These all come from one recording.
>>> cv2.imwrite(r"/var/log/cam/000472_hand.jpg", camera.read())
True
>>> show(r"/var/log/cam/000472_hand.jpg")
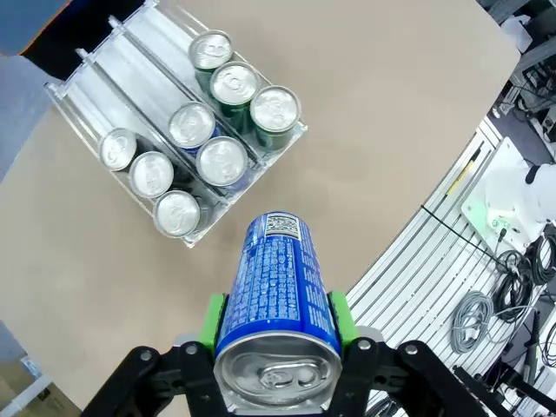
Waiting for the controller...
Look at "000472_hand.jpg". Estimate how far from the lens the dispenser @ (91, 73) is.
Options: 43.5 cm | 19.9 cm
43.5 cm
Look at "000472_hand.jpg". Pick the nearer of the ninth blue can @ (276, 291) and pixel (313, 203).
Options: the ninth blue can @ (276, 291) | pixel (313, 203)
the ninth blue can @ (276, 291)
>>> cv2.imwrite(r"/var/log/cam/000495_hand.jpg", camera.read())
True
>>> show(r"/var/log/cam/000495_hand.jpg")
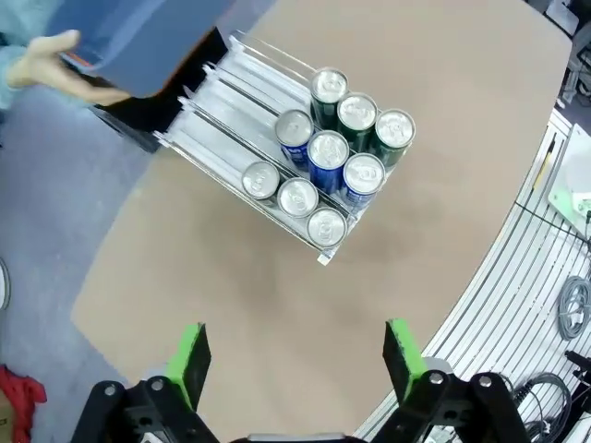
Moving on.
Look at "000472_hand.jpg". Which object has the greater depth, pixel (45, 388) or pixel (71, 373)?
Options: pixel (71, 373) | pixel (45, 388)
pixel (45, 388)
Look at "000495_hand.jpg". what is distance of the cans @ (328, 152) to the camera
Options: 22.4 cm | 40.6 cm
40.6 cm
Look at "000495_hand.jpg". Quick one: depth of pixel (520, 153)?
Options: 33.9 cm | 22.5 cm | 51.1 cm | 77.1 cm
51.1 cm
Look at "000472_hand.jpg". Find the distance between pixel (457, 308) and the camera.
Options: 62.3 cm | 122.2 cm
62.3 cm
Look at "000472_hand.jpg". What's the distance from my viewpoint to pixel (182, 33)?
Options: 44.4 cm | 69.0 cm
44.4 cm
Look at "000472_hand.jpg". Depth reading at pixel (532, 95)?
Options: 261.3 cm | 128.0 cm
128.0 cm
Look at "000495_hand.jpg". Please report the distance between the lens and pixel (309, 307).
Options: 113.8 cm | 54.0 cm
54.0 cm
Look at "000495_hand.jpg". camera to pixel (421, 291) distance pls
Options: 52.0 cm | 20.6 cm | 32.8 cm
52.0 cm
